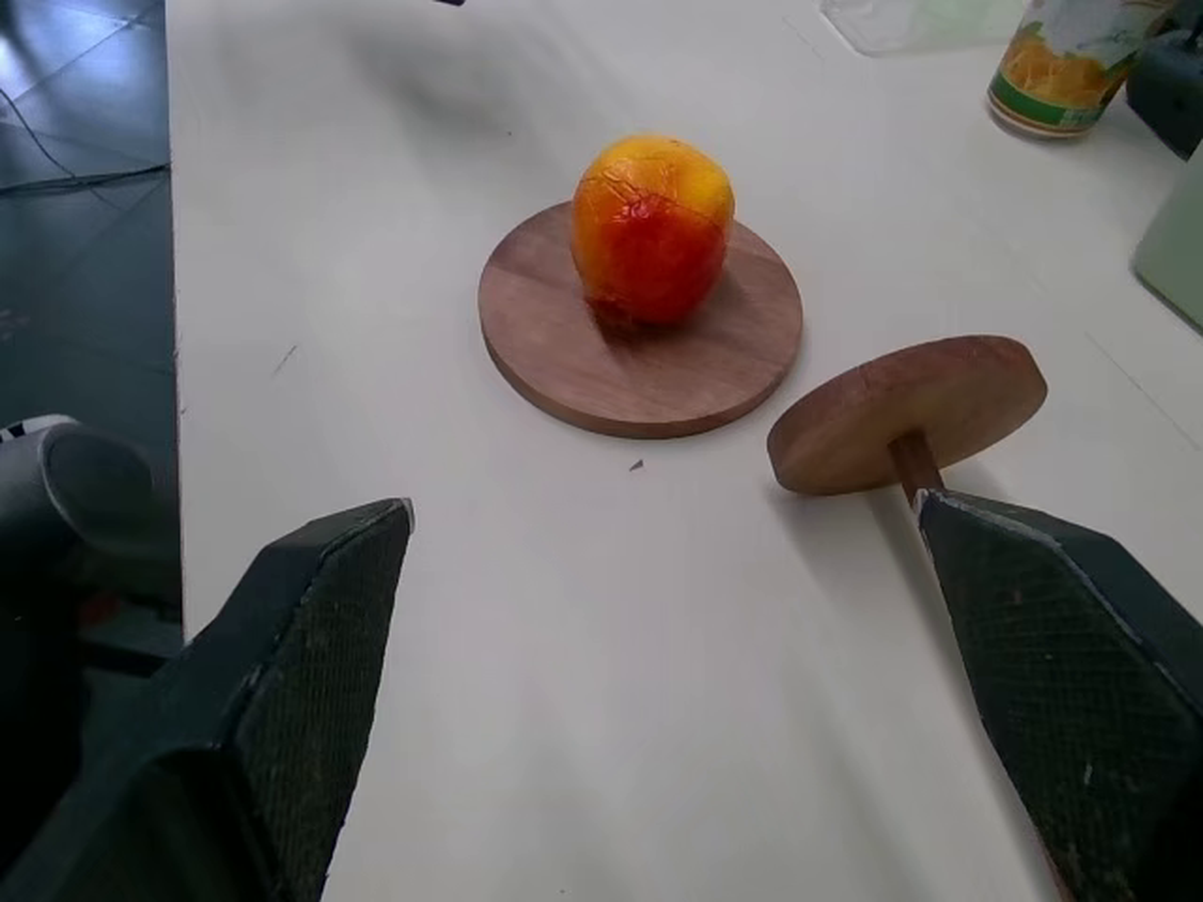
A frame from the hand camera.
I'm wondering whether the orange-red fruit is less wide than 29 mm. Nope.
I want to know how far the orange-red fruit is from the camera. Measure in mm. Approx. 271 mm.
